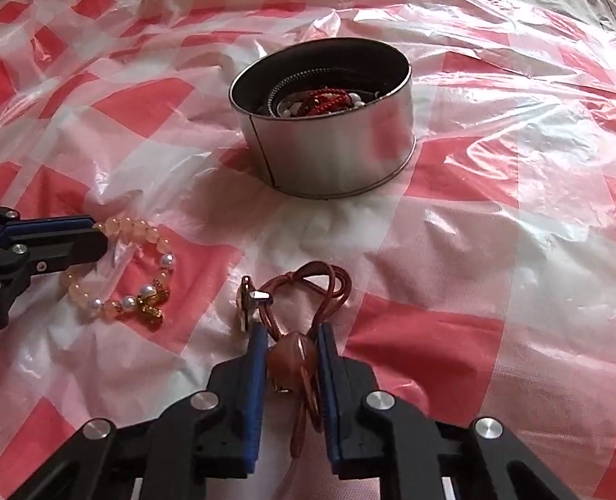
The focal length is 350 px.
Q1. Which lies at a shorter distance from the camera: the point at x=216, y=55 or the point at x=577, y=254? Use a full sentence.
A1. Of the point at x=216, y=55 and the point at x=577, y=254, the shallower in depth is the point at x=577, y=254.

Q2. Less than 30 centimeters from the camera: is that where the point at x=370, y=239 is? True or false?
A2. true

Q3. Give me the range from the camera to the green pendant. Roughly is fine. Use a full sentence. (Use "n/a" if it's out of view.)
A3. n/a

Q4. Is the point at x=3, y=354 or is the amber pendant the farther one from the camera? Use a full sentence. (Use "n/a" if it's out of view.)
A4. Comparing the point at x=3, y=354 with the amber pendant, the object at greater depth is the point at x=3, y=354.

